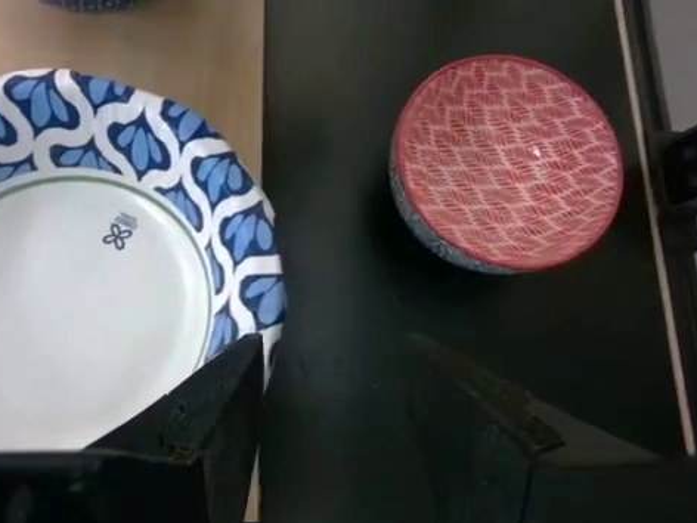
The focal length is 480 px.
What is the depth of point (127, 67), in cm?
25.7
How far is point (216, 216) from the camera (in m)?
0.186
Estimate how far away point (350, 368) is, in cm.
27.4
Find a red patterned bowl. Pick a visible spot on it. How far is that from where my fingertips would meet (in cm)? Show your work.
Where the fingertips would meet: pixel (334, 354), depth ≈ 11.0 cm
Red patterned bowl: pixel (508, 179), depth ≈ 29.5 cm
Ahead = object depth − fingertip depth = 29.5 − 11.0 = 18.5 cm
Right of the fingertips ≈ 12.5 cm
Down from the fingertips ≈ -7.6 cm
Straight-line distance = √(ahead² + right² + down²) = √(18.5² + 12.5² + (-7.6)²) = 23.6 cm
